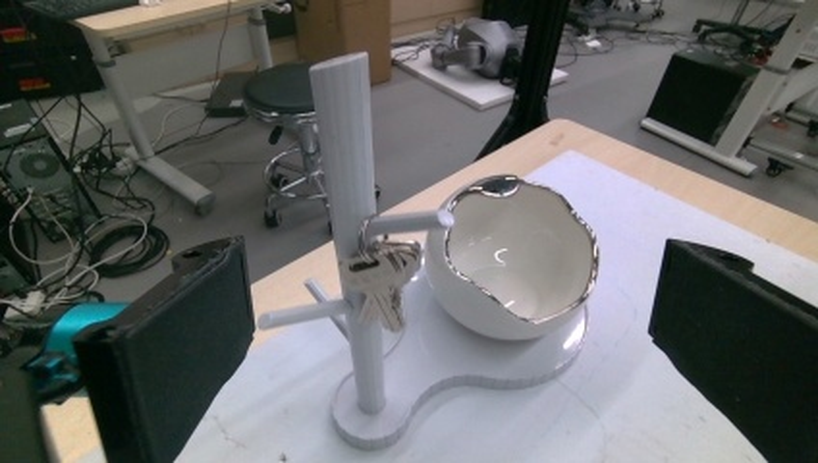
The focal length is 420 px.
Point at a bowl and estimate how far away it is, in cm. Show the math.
Location: (512, 261)
Endpoints: (485, 335), (535, 185)
Apparent size = √((535 - 485)² + (335 - 185)²) = 158 px
True size ≈ 13.1 cm
Distance from the camera = focal length · true size / apparent size = 420 · 13.1 / 158 = 34.8 cm
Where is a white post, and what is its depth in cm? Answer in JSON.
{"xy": [338, 76], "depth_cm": 13.4}
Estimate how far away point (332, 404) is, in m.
0.30
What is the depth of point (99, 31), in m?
0.94
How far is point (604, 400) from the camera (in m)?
0.32
